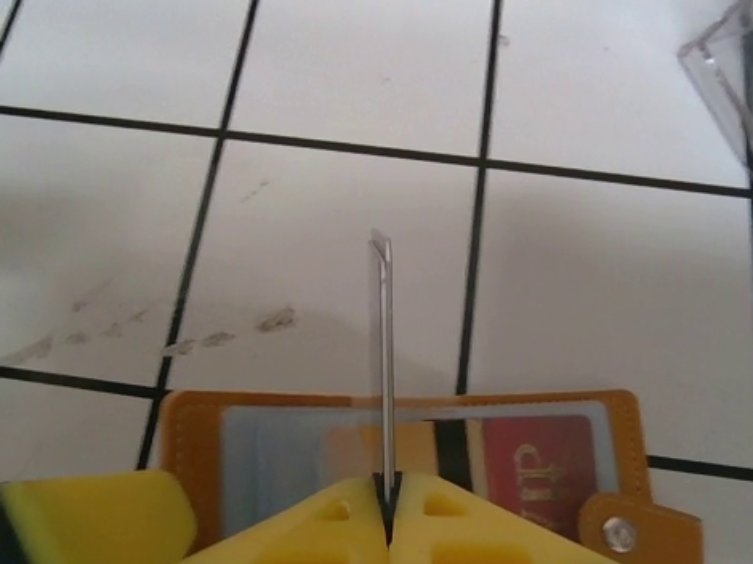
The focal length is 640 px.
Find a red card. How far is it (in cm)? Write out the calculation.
Location: (542, 475)
Opposite edges: (487, 482), (594, 476)
Size in the image = √((594 − 487)² + (482 − 476)²) = 107 px
Real size ≈ 3.3 cm
Distance from the camera = focal length × real size / size in the image = 640 × 3.3 / 107 = 19.7 cm
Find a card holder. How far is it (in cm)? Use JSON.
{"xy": [652, 539], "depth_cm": 17.3}
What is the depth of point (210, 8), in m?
0.26
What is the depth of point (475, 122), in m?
0.24
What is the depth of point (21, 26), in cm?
26.0
